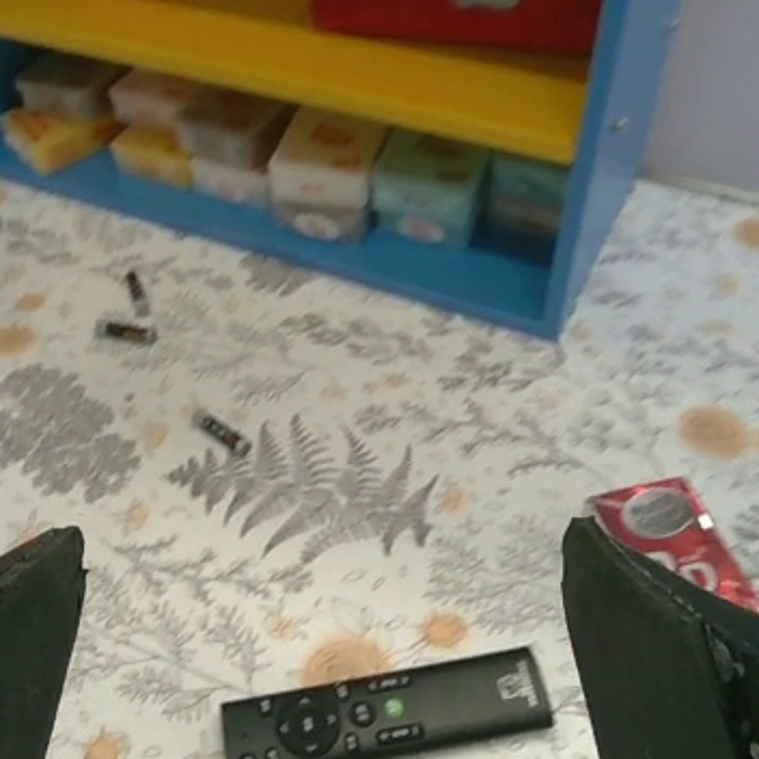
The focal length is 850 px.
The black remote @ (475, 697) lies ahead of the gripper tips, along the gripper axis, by 3.1 in.
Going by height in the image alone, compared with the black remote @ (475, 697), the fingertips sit higher.
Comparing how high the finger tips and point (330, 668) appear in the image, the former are higher.
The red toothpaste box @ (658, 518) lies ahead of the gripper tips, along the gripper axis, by 6.2 in.
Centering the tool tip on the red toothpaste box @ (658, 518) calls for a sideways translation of 6.4 in right.
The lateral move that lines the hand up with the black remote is 2.7 in right.
